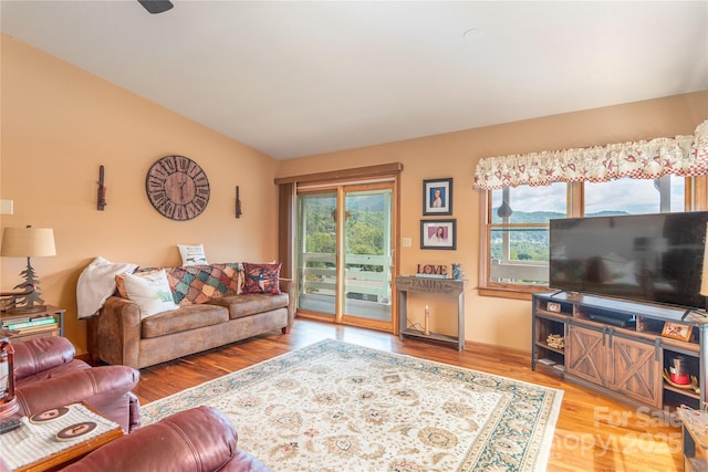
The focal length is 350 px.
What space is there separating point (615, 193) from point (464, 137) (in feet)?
5.27

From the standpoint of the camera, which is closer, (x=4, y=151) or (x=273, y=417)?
(x=273, y=417)

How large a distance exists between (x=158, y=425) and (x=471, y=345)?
356 centimetres

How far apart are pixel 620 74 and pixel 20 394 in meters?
4.24

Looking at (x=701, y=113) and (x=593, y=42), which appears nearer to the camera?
(x=593, y=42)

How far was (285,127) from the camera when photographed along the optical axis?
4496 mm

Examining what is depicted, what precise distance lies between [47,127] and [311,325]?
3671 millimetres

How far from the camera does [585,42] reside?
2.46m

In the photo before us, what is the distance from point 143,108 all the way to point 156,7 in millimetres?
1840

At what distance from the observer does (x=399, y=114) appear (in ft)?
12.7

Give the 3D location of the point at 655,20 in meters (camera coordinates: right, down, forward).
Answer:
(1.92, -1.38, 2.22)

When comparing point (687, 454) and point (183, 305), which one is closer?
point (687, 454)

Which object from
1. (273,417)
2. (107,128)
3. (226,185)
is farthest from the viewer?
(226,185)

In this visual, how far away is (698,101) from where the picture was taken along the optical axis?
291 centimetres

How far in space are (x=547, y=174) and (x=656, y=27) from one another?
4.65 feet

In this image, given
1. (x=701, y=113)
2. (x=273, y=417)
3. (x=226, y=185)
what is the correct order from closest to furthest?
1. (x=273, y=417)
2. (x=701, y=113)
3. (x=226, y=185)

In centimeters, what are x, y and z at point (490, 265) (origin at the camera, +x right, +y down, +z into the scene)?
(154, 34, 391)

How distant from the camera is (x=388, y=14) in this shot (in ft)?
7.93

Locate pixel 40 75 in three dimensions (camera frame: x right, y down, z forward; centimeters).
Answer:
(-293, -150, 325)

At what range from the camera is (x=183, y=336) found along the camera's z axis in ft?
11.1

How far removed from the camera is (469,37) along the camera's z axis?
2525 millimetres

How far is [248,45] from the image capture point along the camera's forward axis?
2.94 meters

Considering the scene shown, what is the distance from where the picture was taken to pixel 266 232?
18.3ft
